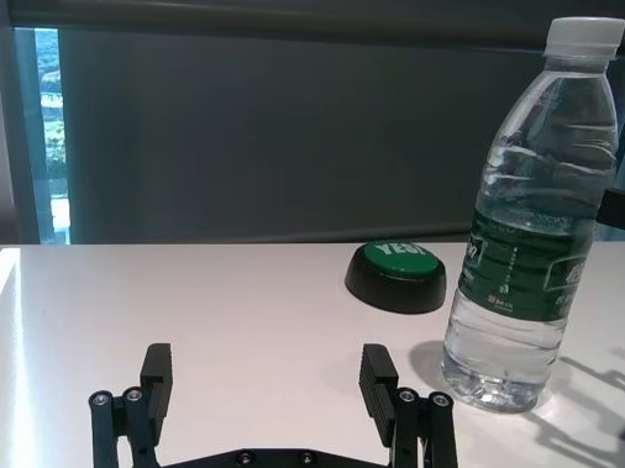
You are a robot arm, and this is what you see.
Prompt: For the green-topped button located at 398,277, is its width over 110 millimeters? (yes/no)
Response: No.

Prompt: what's the real distance the bottle located at 549,166 to the green-topped button located at 398,277
(Unit: mm)
Response: Best guess: 170 millimeters.

Prompt: What is the length of the bottle at its widest or tallest, whichever is longer? (Unit: mm)
Response: around 225 millimeters

